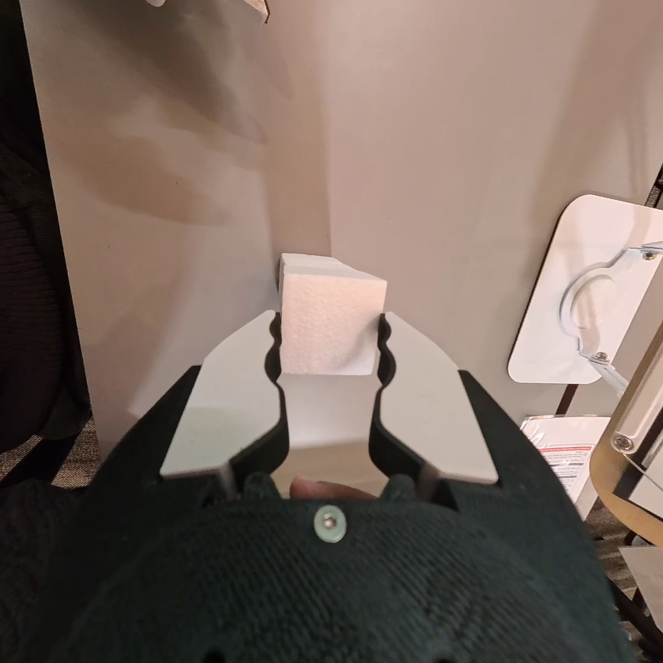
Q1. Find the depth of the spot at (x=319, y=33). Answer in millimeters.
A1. It's roughly 213 mm from the lens.

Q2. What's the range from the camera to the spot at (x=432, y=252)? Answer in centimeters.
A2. Roughly 28.9 cm.

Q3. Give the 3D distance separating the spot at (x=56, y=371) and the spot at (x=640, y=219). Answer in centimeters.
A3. Approximately 64.9 cm.

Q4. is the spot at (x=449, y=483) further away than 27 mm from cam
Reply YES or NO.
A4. YES.

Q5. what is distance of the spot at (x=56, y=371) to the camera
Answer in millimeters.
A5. Somewhere near 271 mm.

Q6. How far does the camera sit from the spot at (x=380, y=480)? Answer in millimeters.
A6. About 381 mm from the camera.

